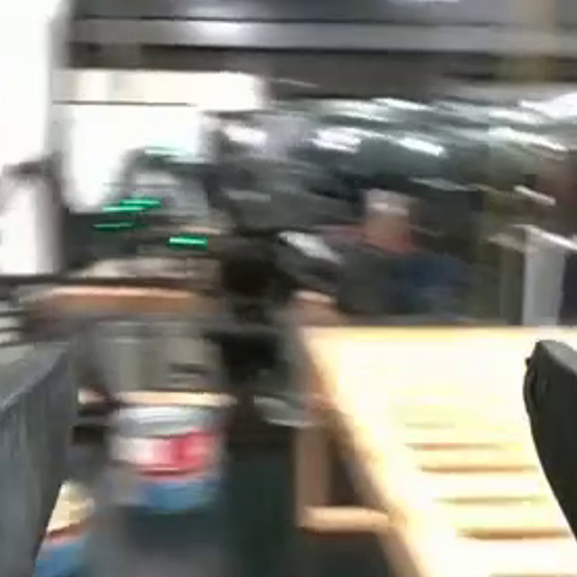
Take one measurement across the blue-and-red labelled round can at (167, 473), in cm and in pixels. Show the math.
Physical size ≈ 8.9 cm
Opposite edges: (167, 408), (167, 510)
Size in pixels = 510 − 408 = 102 px
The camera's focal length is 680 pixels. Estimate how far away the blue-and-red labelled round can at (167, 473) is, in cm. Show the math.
Depth = focal length × physical size / size in pixels = 680 × 8.9 / 102 = 59.3 cm
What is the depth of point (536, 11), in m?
3.44
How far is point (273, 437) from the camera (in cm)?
76.3
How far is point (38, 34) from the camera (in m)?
2.84
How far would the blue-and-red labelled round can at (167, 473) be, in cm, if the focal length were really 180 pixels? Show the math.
Depth = focal length × physical size / size in pixels = 180 × 8.9 / 102 = 15.7 cm
